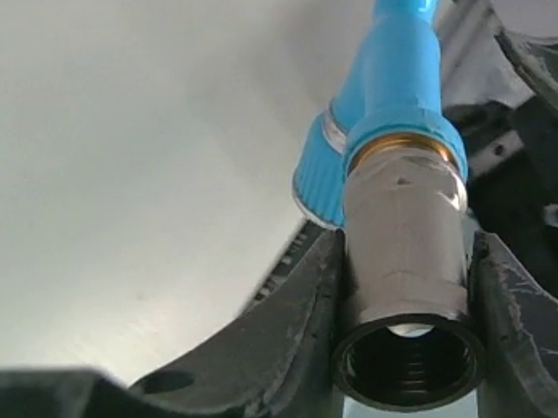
Tell me the distance between the camera and pixel (x=547, y=251).
1: 8 cm
2: 15 cm
3: 30 cm
4: 59 cm
=> 3
Is pixel (x=291, y=404) less than 3.1 cm from the camera?
1: Yes
2: No
=> 2
Camera-to-pixel (x=214, y=52) range?
1: 93 cm
2: 155 cm
3: 56 cm
=> 3
Order pixel (x=404, y=134) and pixel (x=28, y=227) by distance to the camera: which is closest?
1: pixel (x=28, y=227)
2: pixel (x=404, y=134)
=> 2
At what distance from the camera does pixel (x=523, y=397) appear?
1: 16 cm
2: 7 cm
3: 23 cm
4: 10 cm
=> 2
